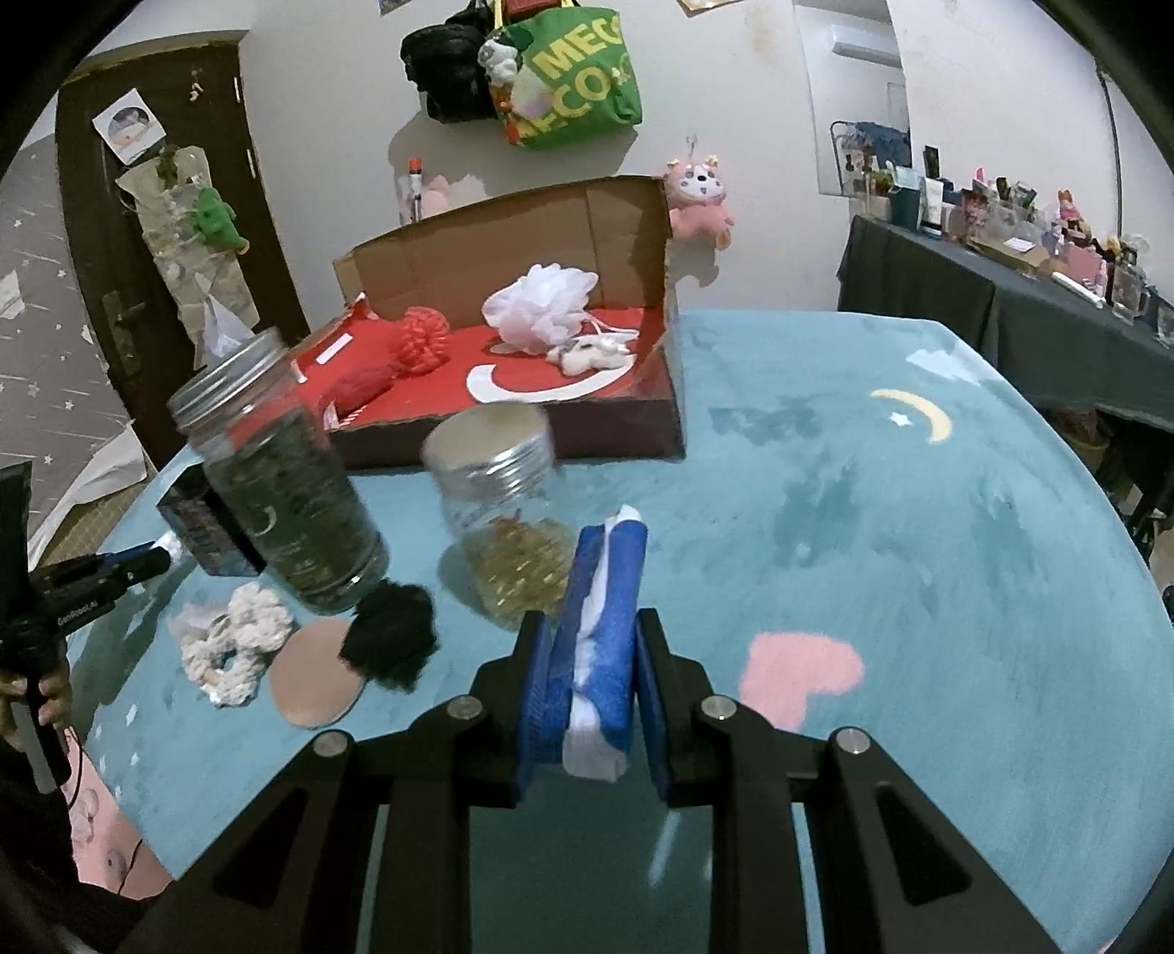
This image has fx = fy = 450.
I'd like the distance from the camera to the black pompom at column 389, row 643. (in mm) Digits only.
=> 145
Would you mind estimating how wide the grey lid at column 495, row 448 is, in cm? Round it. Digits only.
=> 4
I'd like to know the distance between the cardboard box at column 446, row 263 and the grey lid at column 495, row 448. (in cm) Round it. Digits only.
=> 40
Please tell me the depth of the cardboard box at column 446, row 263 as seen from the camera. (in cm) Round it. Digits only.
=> 41
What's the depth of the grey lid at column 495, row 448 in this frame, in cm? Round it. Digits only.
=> 13
